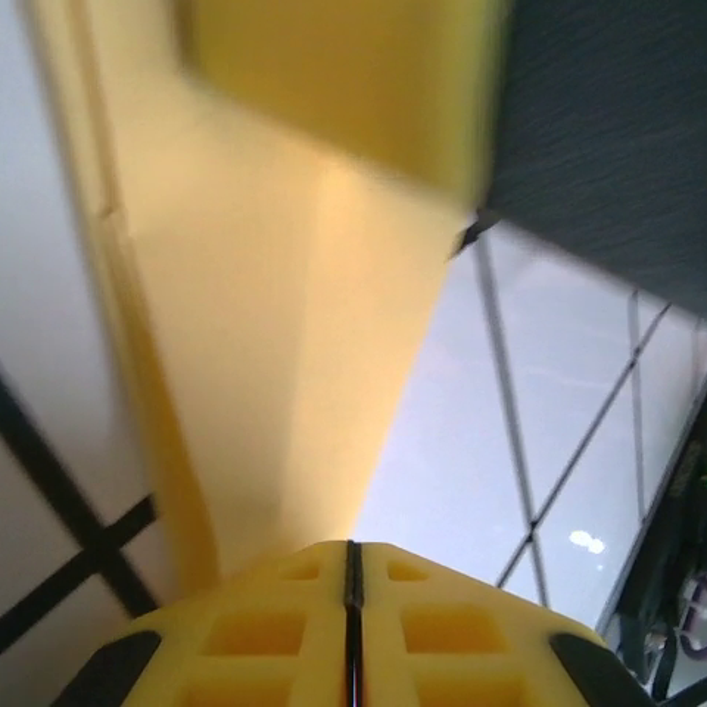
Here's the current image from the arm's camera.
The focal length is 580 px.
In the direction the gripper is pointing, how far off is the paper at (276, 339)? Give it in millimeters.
15
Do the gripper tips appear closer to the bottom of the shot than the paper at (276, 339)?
yes
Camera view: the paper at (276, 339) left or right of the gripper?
left
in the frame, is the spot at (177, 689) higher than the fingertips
no
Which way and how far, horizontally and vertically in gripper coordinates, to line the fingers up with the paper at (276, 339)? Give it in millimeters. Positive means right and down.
-13, -34
